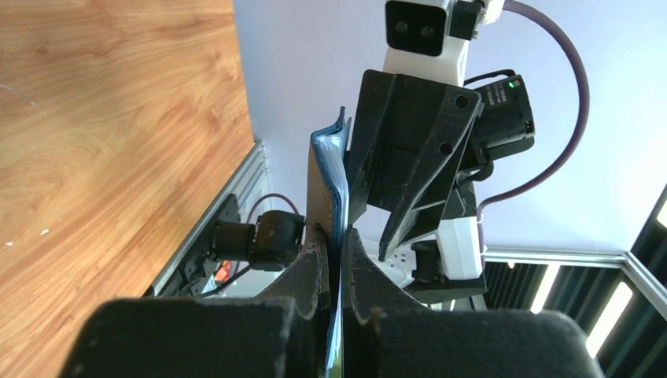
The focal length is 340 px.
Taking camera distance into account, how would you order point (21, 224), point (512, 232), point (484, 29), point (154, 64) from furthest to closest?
point (512, 232), point (484, 29), point (154, 64), point (21, 224)

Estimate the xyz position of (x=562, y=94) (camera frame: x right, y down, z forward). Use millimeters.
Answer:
(444, -194, 670)

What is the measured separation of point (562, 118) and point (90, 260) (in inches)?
32.30

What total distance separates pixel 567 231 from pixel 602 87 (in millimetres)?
363

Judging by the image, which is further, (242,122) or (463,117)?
(242,122)

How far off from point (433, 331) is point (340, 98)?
72.4 centimetres

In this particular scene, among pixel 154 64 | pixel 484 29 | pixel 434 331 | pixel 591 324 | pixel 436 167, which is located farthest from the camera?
pixel 591 324

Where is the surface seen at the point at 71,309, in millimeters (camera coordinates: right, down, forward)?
(-235, 103, 294)

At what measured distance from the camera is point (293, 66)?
2.284 ft

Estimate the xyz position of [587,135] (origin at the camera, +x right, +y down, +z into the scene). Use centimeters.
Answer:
(52.2, -11.9, 70.9)

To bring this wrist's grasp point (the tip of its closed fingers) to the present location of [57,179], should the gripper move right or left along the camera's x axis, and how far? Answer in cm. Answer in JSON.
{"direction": "left", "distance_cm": 23.1}

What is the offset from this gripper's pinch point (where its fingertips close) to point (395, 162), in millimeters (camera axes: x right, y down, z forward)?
(43, -40, 105)

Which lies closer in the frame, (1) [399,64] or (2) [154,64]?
(1) [399,64]

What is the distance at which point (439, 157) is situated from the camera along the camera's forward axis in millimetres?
216

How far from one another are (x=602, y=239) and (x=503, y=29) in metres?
0.598

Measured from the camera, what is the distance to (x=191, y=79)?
47.7cm

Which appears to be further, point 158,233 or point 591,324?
point 591,324

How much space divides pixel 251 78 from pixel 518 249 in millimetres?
779

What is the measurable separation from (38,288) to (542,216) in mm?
927

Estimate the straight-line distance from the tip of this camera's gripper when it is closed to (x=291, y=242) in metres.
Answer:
0.376

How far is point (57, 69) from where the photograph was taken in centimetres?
27.2

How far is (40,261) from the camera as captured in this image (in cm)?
26.4

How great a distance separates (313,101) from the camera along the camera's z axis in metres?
0.733

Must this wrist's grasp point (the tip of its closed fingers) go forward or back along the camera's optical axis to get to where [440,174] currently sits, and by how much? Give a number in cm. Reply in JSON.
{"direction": "forward", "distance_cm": 8.7}

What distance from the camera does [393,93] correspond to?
24.3 centimetres

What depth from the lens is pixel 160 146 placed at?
0.411 m

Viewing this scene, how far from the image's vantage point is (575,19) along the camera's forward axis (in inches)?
23.69
